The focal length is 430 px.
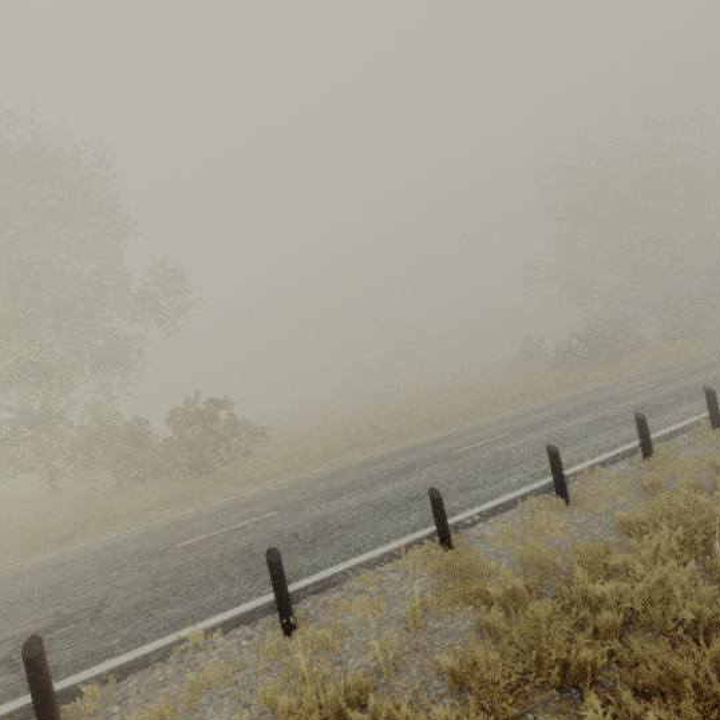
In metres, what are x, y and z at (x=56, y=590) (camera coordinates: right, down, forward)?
(-5.60, 4.29, 7.42)

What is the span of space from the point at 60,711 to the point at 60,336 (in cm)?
1741

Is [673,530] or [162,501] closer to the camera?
[673,530]

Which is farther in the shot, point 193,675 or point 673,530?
point 673,530

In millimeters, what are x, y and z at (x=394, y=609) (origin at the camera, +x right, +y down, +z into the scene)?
(426, 3185, 5275)

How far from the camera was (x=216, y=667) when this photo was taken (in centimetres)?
464

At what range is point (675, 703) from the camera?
3167 mm

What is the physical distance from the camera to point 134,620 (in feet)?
19.2

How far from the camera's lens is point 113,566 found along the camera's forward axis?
8125 millimetres

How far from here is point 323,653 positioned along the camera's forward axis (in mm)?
4651

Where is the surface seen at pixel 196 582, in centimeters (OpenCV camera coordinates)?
(-269, 368, 670)

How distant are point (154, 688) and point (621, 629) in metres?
5.04

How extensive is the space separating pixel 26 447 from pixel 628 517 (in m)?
20.6

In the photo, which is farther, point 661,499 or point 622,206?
point 622,206

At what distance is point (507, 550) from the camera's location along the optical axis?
624 cm

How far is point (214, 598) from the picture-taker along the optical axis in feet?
20.0

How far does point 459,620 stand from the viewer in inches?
189

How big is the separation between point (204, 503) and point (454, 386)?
27.6m

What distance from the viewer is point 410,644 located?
4.51 meters

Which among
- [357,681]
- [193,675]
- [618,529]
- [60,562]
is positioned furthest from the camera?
[60,562]

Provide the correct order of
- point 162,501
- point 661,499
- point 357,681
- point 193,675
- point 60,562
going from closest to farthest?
point 357,681
point 193,675
point 661,499
point 60,562
point 162,501

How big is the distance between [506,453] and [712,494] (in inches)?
175
